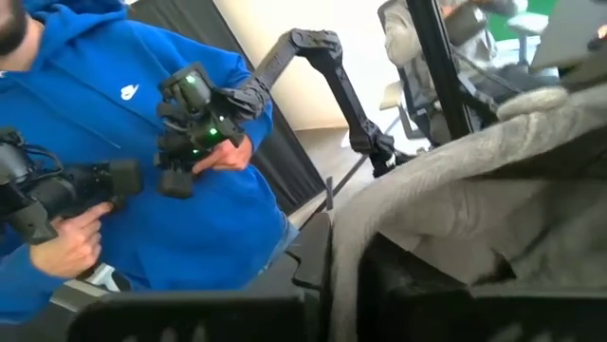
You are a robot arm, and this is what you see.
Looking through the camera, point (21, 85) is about 21.9 inches away.
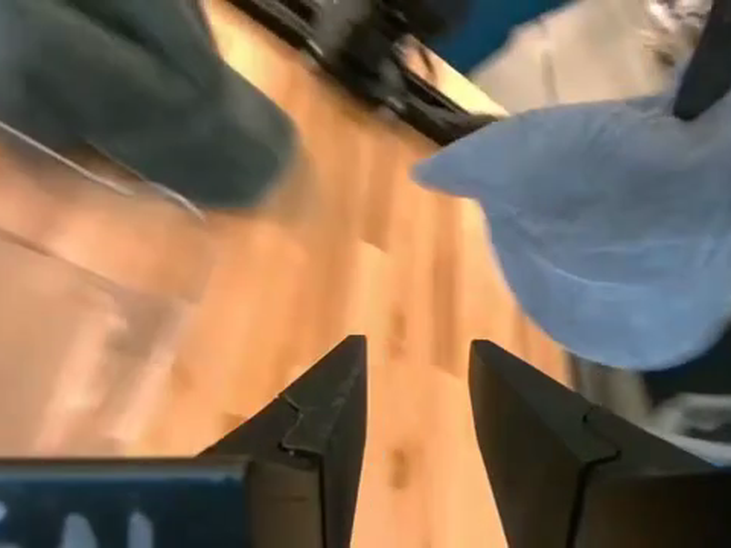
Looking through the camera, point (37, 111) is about 11.9 inches away.
